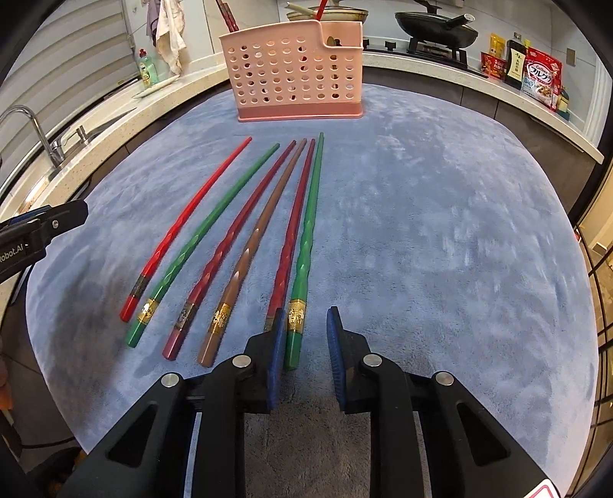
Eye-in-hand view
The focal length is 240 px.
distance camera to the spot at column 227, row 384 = 6.1 centimetres
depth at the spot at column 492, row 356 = 10.2 centimetres
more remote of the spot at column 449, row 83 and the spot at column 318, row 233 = the spot at column 449, row 83
